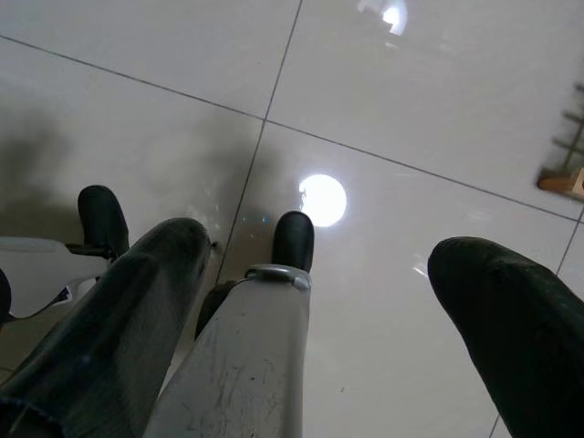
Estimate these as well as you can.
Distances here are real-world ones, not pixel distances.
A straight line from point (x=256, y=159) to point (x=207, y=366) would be 512 millimeters long.
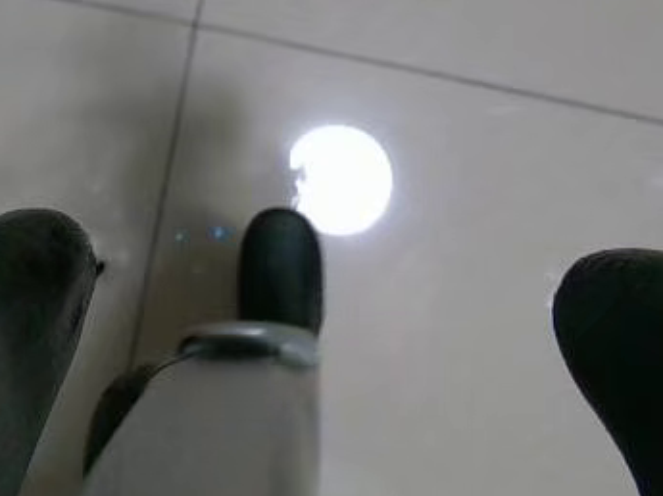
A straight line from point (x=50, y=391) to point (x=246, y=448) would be 132 millimeters long.
